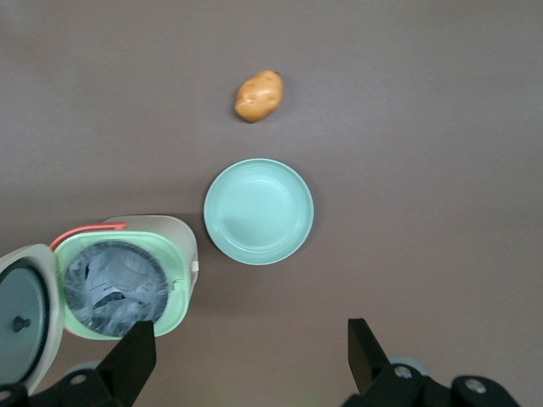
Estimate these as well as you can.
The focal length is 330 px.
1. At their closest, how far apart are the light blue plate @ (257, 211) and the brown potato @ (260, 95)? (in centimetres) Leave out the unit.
6.6
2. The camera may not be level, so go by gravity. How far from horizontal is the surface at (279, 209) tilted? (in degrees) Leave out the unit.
2
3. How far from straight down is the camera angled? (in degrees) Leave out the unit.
10
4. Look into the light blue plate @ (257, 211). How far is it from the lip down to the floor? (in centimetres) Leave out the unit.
1.7
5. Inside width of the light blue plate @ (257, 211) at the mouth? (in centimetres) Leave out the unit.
18.6
